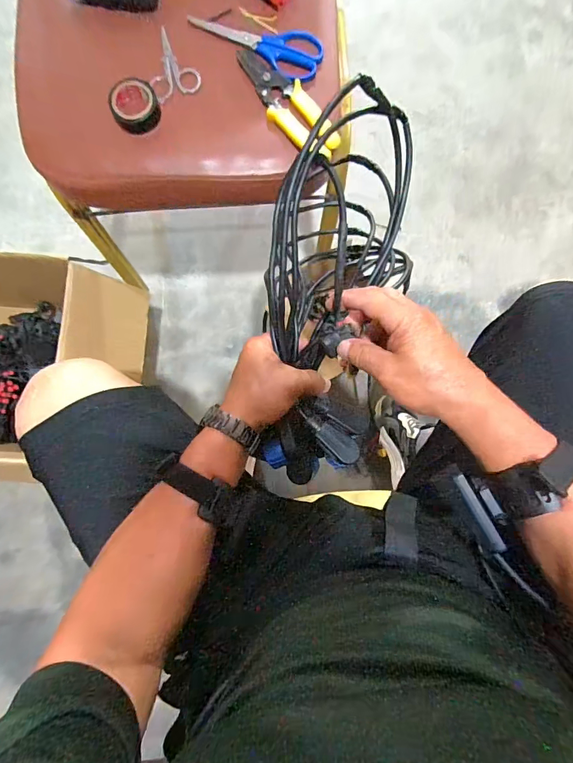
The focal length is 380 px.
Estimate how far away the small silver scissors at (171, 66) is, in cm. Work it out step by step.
Edge pixels: (161, 25), (196, 93)
Physical span across the view ≈ 8.9 cm
Span in pixels = sqrt((196 - 161)^2 + (93 - 25)^2) = 76 px
Distance from the camera = focal length * physical span / span in pixels = 380 * 8.9 / 76 = 44.5 cm
